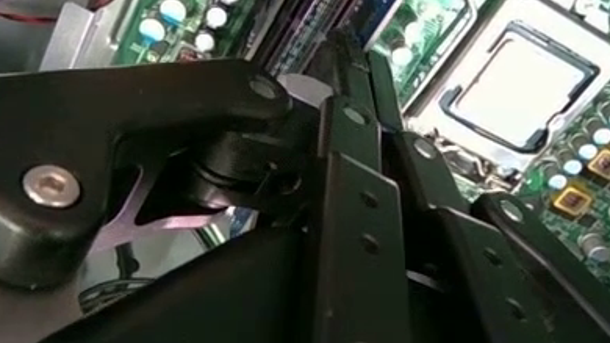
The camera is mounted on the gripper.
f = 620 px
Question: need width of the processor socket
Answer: 5.4 cm

